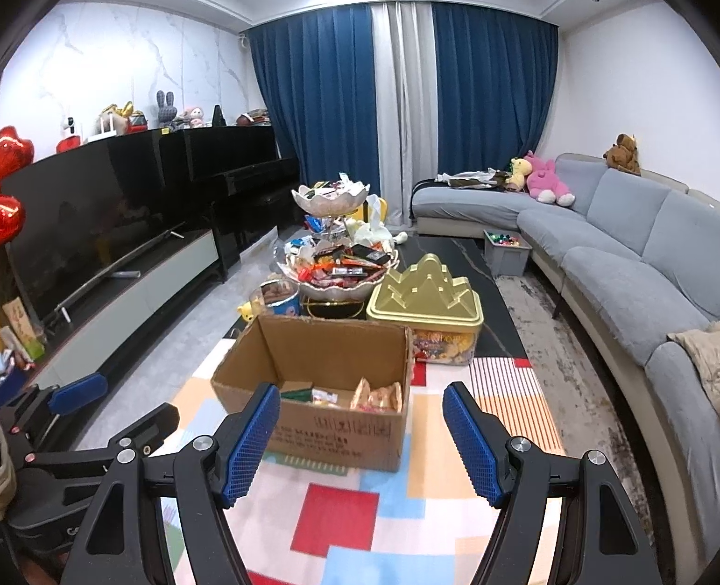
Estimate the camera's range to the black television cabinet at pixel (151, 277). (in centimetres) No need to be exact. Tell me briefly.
118 centimetres or so.
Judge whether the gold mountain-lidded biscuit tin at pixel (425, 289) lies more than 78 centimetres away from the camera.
no
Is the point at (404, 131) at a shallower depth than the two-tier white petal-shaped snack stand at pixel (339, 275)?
no
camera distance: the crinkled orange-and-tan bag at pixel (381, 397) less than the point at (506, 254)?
yes
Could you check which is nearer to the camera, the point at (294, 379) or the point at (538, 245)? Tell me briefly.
The point at (294, 379), I think.
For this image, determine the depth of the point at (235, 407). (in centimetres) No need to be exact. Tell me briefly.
32 centimetres.
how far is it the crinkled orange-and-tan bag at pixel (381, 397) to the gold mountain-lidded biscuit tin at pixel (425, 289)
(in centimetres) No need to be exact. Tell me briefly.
About 19 centimetres, straight-line.
